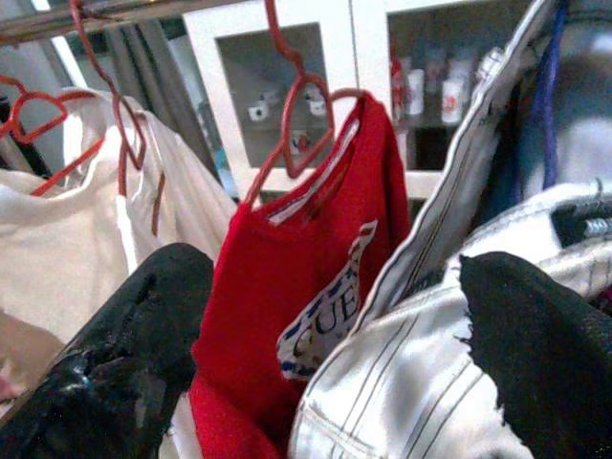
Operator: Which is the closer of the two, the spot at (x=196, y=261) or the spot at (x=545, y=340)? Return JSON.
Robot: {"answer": "spot at (x=545, y=340)"}
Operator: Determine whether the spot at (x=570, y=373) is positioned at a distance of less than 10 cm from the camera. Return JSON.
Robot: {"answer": true}
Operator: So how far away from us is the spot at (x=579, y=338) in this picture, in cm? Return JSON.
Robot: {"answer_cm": 6.7}
